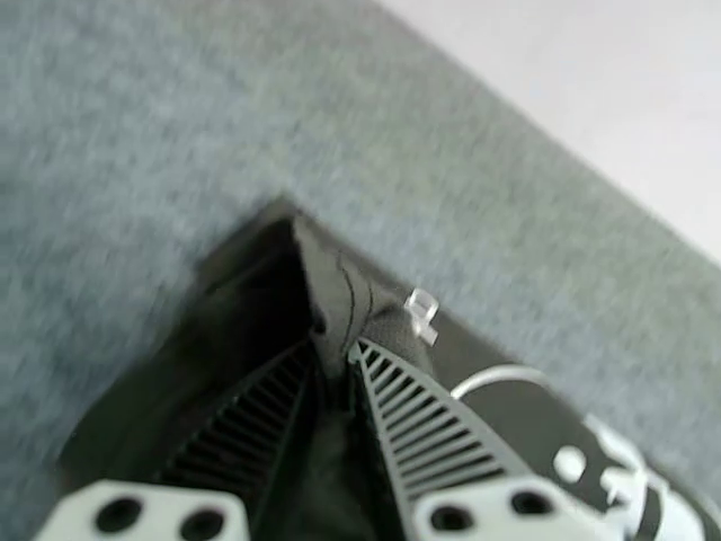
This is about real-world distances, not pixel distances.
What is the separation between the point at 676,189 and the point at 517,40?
155 millimetres

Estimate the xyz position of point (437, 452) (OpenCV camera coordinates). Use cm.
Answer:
(1.5, 3.2, 8.9)

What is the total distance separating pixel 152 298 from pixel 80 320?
0.96 inches

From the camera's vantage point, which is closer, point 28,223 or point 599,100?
point 28,223

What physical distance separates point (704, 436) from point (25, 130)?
33.8cm

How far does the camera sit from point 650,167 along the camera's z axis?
0.362m

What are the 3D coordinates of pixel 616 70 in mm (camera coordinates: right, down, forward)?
(177, -131, 345)

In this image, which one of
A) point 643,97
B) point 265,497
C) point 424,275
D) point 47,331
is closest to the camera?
point 265,497

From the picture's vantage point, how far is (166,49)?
25.8cm

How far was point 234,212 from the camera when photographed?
0.732 ft

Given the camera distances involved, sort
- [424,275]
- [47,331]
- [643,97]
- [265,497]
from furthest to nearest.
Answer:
[643,97] > [424,275] > [47,331] > [265,497]

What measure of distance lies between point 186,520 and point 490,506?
0.043 m

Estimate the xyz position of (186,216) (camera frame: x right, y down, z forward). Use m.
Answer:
(-0.068, -0.020, 0.212)

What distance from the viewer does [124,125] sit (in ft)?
0.734

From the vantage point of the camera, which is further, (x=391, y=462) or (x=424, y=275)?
(x=424, y=275)

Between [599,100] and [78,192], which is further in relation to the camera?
[599,100]

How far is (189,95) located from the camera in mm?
249

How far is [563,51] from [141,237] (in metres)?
0.313

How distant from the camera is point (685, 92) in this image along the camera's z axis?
32.9cm

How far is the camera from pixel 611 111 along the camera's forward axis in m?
0.358

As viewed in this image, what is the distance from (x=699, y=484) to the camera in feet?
0.768

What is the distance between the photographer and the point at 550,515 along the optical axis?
2.87 inches

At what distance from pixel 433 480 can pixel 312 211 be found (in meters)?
0.172
